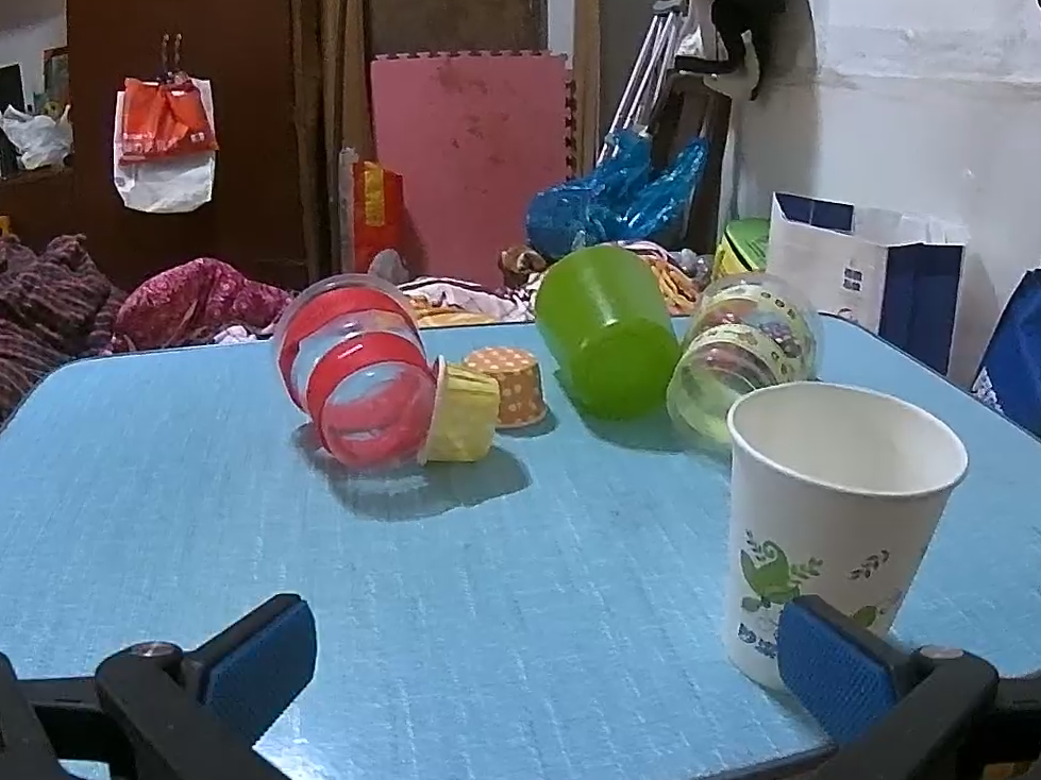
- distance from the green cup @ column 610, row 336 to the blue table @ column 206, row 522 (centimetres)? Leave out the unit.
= 20.7
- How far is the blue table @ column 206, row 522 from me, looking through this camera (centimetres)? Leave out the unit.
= 31.0
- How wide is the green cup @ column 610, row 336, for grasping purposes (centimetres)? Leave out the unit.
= 6.3
